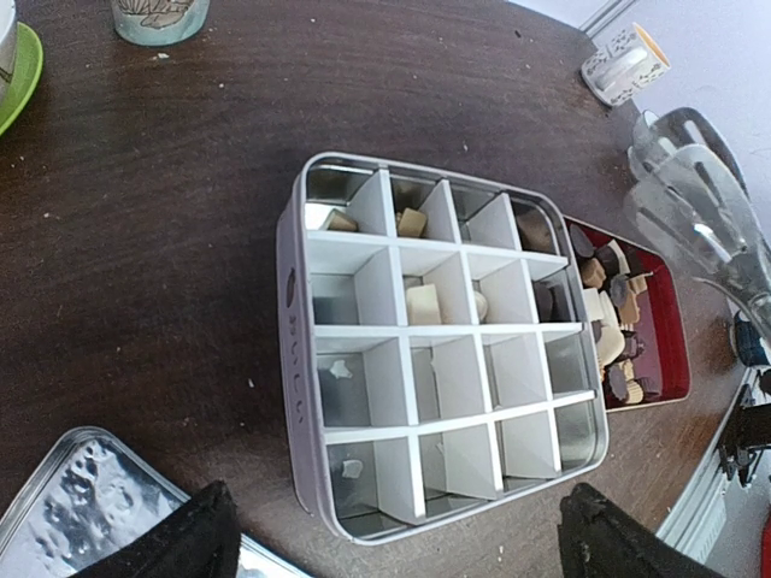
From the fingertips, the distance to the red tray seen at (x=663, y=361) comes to 405 millimetres.
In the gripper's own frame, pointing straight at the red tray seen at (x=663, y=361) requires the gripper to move down.
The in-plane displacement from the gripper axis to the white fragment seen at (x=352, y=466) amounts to 25 millimetres to the left and 76 millimetres down.
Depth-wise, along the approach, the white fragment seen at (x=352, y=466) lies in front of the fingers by 84 millimetres.
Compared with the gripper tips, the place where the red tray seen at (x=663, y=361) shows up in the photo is higher.
